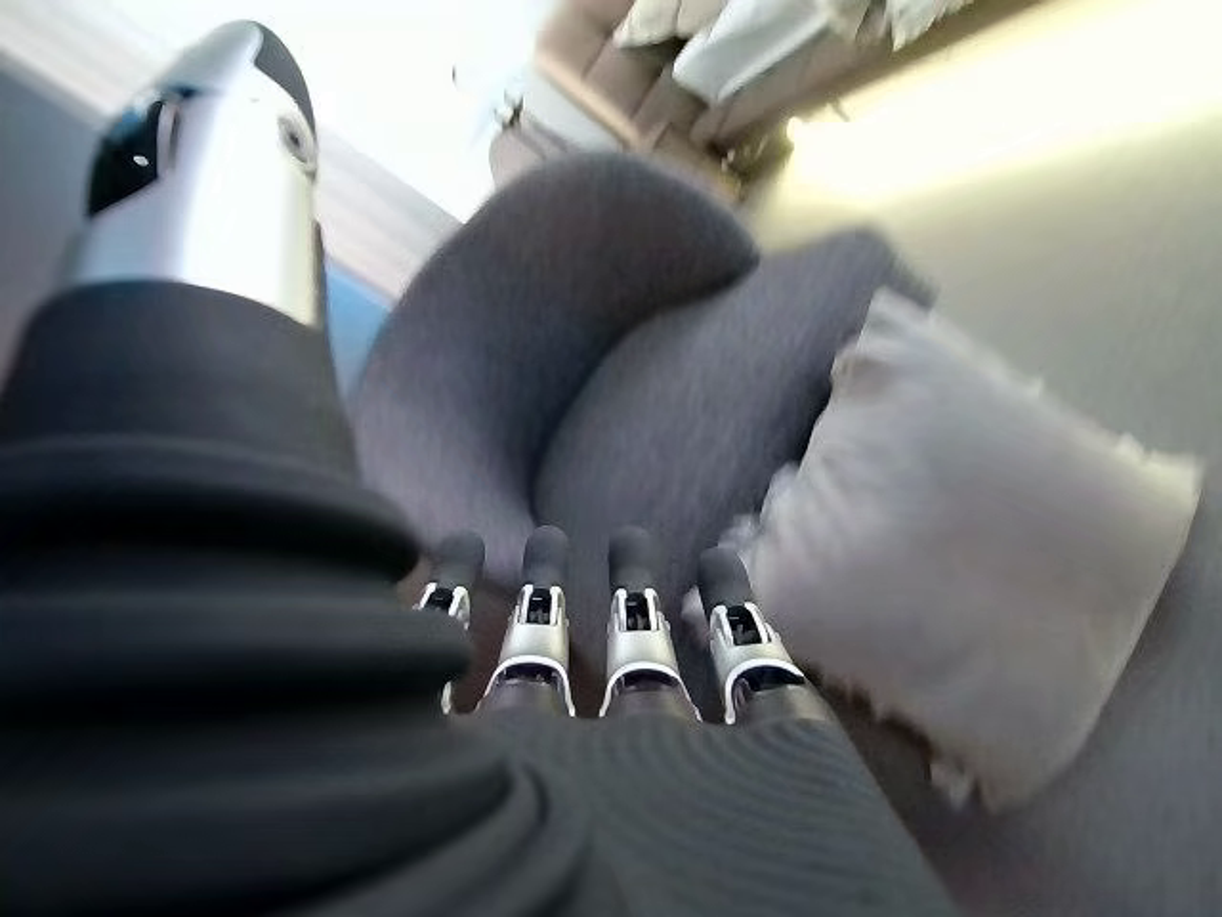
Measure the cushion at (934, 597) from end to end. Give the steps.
Real span ≈ 35.4 cm
Edge pixels: (874, 706), (1046, 398)
Span in the image = sqrt((1046 - 874)^2 + (706 - 398)^2) = 353 px
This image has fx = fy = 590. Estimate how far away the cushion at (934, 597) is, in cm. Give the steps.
Distance from the camera = focal length * real span / span in the image = 590 * 35.4 / 353 = 59.2 cm
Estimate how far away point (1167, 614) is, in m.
0.595
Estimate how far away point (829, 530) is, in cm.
57.6
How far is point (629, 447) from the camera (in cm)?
84.1
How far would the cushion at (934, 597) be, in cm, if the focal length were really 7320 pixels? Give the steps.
Distance from the camera = focal length * real span / span in the image = 7320 * 35.4 / 353 = 734.1 cm
